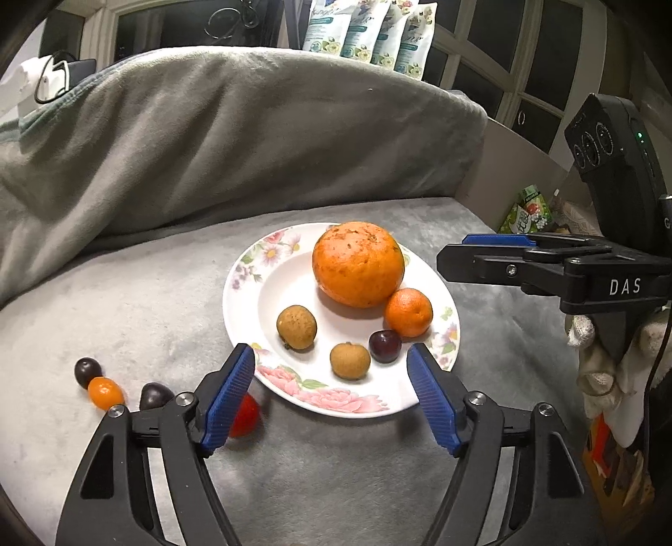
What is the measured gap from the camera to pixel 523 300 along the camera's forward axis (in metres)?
0.258

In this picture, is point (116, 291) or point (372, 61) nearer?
point (116, 291)

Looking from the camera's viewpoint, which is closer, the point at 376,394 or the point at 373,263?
the point at 376,394

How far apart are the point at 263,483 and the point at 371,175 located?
1.160ft

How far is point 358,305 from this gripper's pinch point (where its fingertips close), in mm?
64

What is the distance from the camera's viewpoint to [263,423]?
13.8cm

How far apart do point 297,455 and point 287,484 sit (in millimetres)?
21

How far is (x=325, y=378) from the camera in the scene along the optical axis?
0.155m

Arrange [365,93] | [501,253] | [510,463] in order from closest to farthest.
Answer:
[501,253] → [510,463] → [365,93]

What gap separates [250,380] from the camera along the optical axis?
0.110 meters

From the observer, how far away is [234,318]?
15.7 cm

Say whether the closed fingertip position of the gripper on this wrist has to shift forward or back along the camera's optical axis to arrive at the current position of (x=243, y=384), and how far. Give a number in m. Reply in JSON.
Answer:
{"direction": "back", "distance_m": 0.031}

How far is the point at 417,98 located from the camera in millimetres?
265

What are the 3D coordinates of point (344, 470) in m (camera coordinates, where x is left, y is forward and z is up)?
(-0.008, 0.122, -0.113)

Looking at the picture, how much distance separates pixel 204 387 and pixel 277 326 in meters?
0.089

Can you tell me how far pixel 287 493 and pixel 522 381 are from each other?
0.704 ft

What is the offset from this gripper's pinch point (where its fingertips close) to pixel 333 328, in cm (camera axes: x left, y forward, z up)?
(-0.2, 6.6, -0.3)

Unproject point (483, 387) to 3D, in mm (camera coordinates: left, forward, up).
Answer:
(-125, 172, -89)

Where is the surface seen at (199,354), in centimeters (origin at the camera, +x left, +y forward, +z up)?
(9.4, 16.2, -5.3)

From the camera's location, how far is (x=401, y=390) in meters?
0.145

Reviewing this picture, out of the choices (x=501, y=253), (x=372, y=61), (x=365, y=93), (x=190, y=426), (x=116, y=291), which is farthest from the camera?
(x=372, y=61)

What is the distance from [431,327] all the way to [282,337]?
0.371 ft

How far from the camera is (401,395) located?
14.1 centimetres

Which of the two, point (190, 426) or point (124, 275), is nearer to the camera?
point (190, 426)

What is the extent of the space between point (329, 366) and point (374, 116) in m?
0.278

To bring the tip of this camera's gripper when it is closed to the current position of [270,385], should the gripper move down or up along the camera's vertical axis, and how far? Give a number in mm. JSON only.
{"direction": "down", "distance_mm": 22}

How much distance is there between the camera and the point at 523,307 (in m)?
0.249
